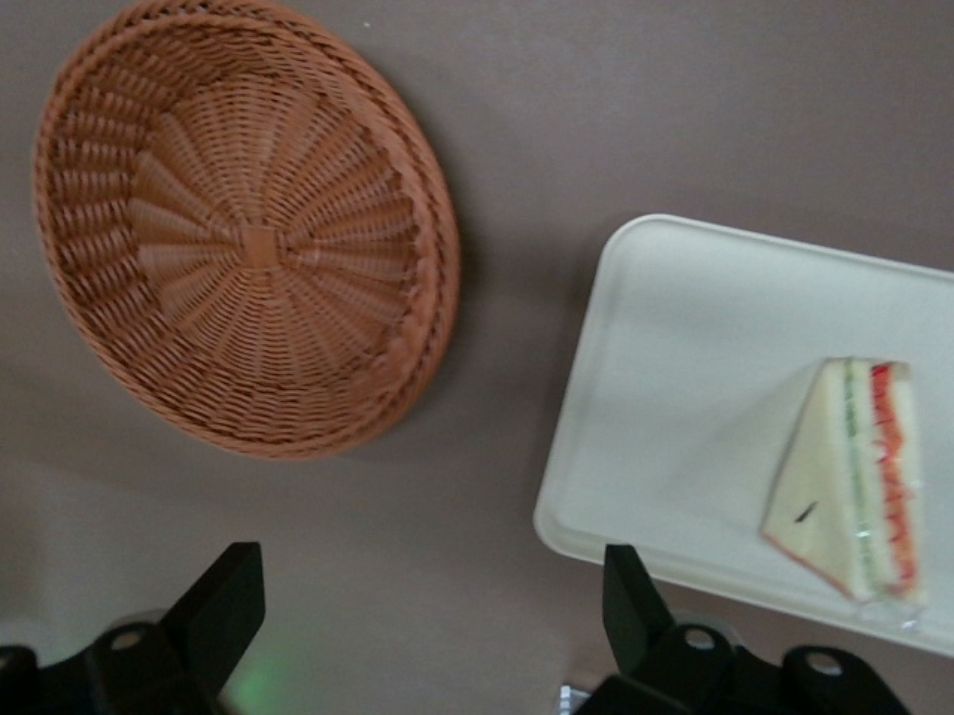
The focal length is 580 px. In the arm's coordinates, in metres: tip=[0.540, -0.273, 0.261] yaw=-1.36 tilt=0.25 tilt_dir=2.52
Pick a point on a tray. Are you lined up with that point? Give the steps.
Tray: at (701, 388)
Where the gripper would land: (529, 321)
Error right in the picture ≈ 0.119 m
Error up in the picture ≈ -0.042 m
Picture right, in the arm's axes = (cos(yaw), sin(yaw)) = (cos(-1.36), sin(-1.36)) = (0.209, -0.978)
Picture up, in the arm's axes = (-sin(yaw), cos(yaw)) = (0.978, 0.209)
Move = error right · picture right + error up · picture up = 0.119 · (0.209, -0.978) + (-0.042) · (0.978, 0.209) = (-0.016, -0.125) m
Goal = tip + move = (0.540, -0.273) + (-0.016, -0.125) = (0.524, -0.398) m
Distance to move = √((-0.016)² + (-0.125)²) = 0.126 m
Lined up (within 0.02 m)? 0.126 ≥ 0.02, so no
